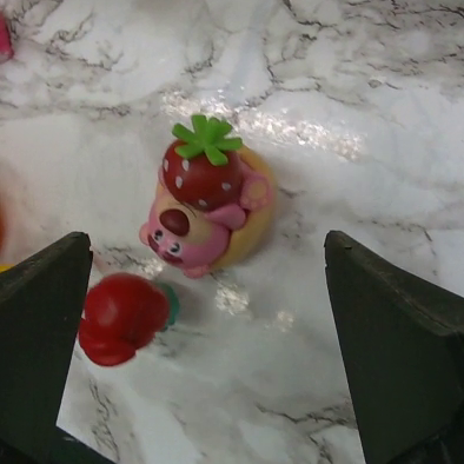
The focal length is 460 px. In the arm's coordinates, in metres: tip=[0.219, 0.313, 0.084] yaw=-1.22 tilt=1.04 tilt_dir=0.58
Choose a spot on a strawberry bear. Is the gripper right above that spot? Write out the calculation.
Strawberry bear: at (204, 203)
Going straight down, the gripper lands at: (257, 244)
Offset right in the image ≈ -0.009 m
Offset up in the image ≈ 0.015 m
Image right, in the arm's axes = (cos(yaw), sin(yaw)) = (cos(-1.22), sin(-1.22)) = (0.344, -0.939)
Image up, in the arm's axes = (-sin(yaw), cos(yaw)) = (0.939, 0.344)
Move = offset right × image right + offset up × image up = -0.009 × (0.344, -0.939) + 0.015 × (0.939, 0.344) = (0.011, 0.014) m
Goal = tip + move = (0.219, 0.313) + (0.011, 0.014) = (0.230, 0.327) m
Length of the move = √(0.011² + 0.014²) = 0.018 m
Lined up (within 0.02 m)? 0.018 < 0.02, so yes
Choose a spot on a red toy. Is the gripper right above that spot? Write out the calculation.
Red toy: at (123, 317)
Going straight down, the gripper lands at: (257, 244)
Offset right in the image ≈ -0.046 m
Offset up in the image ≈ -0.029 m
Image right, in the arm's axes = (cos(yaw), sin(yaw)) = (cos(-1.22), sin(-1.22)) = (0.344, -0.939)
Image up, in the arm's axes = (-sin(yaw), cos(yaw)) = (0.939, 0.344)
Move = offset right × image right + offset up × image up = -0.046 × (0.344, -0.939) + (-0.029) × (0.939, 0.344) = (-0.043, 0.033) m
Goal = tip + move = (0.219, 0.313) + (-0.043, 0.033) = (0.176, 0.346) m
Length of the move = √((-0.043)² + 0.033²) = 0.054 m
Lined up (within 0.02 m)? 0.054 ≥ 0.02, so no
